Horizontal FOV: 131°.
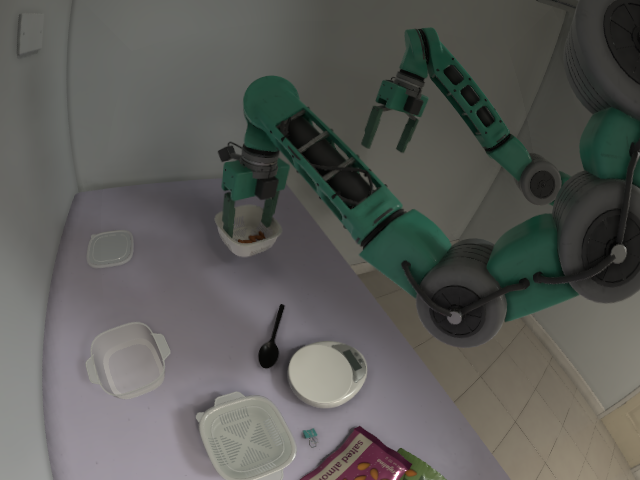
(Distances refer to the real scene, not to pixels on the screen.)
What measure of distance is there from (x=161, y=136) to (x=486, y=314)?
0.890 meters

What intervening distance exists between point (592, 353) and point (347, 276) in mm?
2347

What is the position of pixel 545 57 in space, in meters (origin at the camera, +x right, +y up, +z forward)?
(1.709, 1.383, 1.295)

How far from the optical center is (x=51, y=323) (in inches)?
13.28

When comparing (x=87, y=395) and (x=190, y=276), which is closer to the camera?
(x=87, y=395)

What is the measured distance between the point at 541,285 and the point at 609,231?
0.082 meters

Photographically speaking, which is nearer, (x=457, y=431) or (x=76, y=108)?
(x=457, y=431)

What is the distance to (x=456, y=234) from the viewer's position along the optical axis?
234.8 cm

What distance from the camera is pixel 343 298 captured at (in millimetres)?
620

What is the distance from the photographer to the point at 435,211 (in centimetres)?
184.7

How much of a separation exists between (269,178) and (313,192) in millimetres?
747

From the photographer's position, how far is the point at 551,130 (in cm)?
152.1

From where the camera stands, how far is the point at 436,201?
1.763 meters

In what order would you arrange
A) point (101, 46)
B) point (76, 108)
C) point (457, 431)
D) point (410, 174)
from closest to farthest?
1. point (457, 431)
2. point (101, 46)
3. point (76, 108)
4. point (410, 174)

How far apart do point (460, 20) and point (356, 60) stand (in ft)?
2.010

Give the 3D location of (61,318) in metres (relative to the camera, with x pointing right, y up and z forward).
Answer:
(-0.493, -0.150, 0.355)

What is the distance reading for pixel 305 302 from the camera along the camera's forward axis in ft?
1.910

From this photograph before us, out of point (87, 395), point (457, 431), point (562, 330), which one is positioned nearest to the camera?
point (87, 395)

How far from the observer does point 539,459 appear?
92.7 centimetres

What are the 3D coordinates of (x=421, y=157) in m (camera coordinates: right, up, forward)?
(0.541, 0.440, 1.380)

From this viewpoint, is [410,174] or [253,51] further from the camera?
[410,174]

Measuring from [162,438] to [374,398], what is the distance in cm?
36.3

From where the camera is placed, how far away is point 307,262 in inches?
26.80
